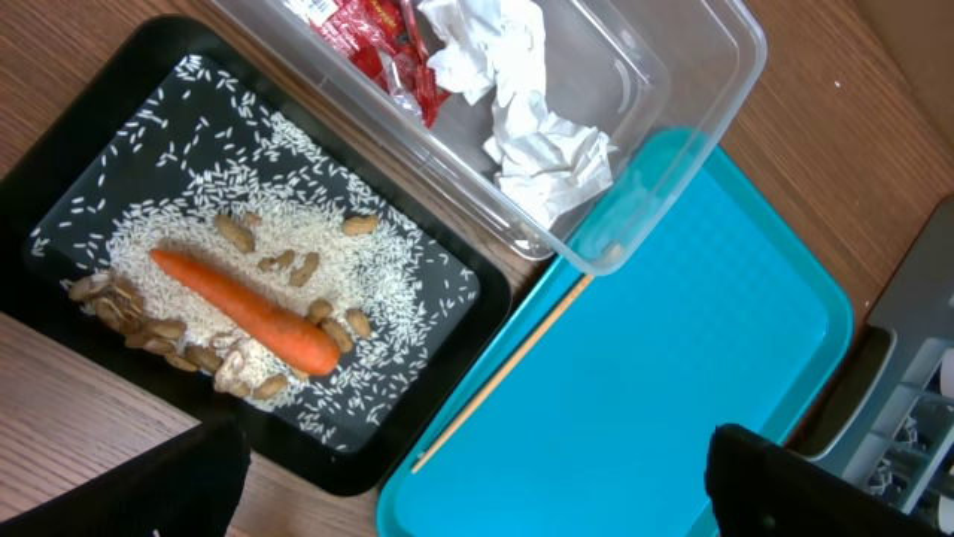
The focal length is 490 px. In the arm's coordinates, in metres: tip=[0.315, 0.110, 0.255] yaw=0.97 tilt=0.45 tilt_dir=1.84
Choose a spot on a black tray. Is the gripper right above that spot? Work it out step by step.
Black tray: at (170, 38)
Spot straight below the gripper: (367, 275)
Offset right in the image ≈ -0.113 m
Offset up in the image ≈ 0.145 m
Image right, in the arm's axes = (cos(yaw), sin(yaw)) = (cos(0.97), sin(0.97)) = (0.565, 0.825)
Image up, in the arm's axes = (-sin(yaw), cos(yaw)) = (-0.825, 0.565)
Move = offset right · image right + offset up · image up = -0.113 · (0.565, 0.825) + 0.145 · (-0.825, 0.565) = (-0.183, -0.011) m
Goal = tip + move = (0.315, 0.110) + (-0.183, -0.011) = (0.132, 0.099) m
Length of the move = √((-0.183)² + (-0.011)²) = 0.183 m
Lined up (within 0.02 m)? 0.183 ≥ 0.02, so no
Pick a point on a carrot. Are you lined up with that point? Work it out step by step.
Carrot: at (292, 337)
Spot straight below the gripper: (367, 275)
Offset right in the image ≈ -0.048 m
Offset up in the image ≈ -0.036 m
Image right, in the arm's axes = (cos(yaw), sin(yaw)) = (cos(0.97), sin(0.97)) = (0.565, 0.825)
Image up, in the arm's axes = (-sin(yaw), cos(yaw)) = (-0.825, 0.565)
Move = offset right · image right + offset up · image up = -0.048 · (0.565, 0.825) + (-0.036) · (-0.825, 0.565) = (0.003, -0.060) m
Goal = tip + move = (0.315, 0.110) + (0.003, -0.060) = (0.318, 0.050) m
Length of the move = √(0.003² + (-0.060)²) = 0.060 m
Lined up (within 0.02 m)? 0.060 ≥ 0.02, so no
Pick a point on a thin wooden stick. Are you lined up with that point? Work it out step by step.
Thin wooden stick: at (509, 367)
Spot straight below the gripper: (367, 275)
Offset right in the image ≈ 0.107 m
Offset up in the image ≈ -0.075 m
Image right, in the arm's axes = (cos(yaw), sin(yaw)) = (cos(0.97), sin(0.97)) = (0.565, 0.825)
Image up, in the arm's axes = (-sin(yaw), cos(yaw)) = (-0.825, 0.565)
Move = offset right · image right + offset up · image up = 0.107 · (0.565, 0.825) + (-0.075) · (-0.825, 0.565) = (0.122, 0.046) m
Goal = tip + move = (0.315, 0.110) + (0.122, 0.046) = (0.437, 0.156) m
Length of the move = √(0.122² + 0.046²) = 0.130 m
Lined up (within 0.02 m)? 0.130 ≥ 0.02, so no
